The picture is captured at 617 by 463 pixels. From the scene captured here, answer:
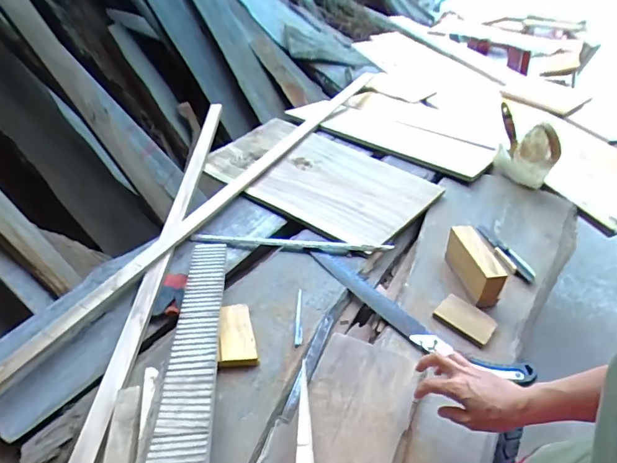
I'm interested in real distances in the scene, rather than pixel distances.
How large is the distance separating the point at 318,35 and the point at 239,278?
6.302 feet

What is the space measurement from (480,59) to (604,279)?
1.326 meters

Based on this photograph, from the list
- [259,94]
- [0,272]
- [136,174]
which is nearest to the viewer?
[0,272]

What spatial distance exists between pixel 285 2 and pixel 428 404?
2.257 meters

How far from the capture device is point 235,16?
1.767m

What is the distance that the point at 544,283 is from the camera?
2.780 ft

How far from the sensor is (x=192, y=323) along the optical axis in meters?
0.706

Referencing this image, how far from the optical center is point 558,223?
98.8 centimetres

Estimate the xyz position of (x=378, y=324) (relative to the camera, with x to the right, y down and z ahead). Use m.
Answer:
(0.131, 0.174, 0.785)

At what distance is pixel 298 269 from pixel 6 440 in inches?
21.73

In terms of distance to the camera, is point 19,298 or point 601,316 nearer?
point 19,298

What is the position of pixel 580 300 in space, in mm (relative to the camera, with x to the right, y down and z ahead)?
(1003, 253, 1550)

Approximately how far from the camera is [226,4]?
1.742 m

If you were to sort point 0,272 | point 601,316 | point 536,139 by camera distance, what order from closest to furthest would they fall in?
point 536,139 < point 0,272 < point 601,316

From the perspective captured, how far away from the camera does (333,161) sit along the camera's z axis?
45.77 inches

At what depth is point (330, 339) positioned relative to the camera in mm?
725

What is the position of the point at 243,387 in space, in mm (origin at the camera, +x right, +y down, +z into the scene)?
(-105, 252, 677)

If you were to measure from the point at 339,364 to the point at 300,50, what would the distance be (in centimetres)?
186.0

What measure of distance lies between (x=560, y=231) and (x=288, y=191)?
0.642 metres

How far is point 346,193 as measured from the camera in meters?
1.040

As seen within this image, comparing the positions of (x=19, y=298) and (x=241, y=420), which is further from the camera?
(x=19, y=298)

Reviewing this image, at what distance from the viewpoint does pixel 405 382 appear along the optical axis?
0.656 metres

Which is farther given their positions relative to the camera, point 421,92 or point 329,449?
point 421,92
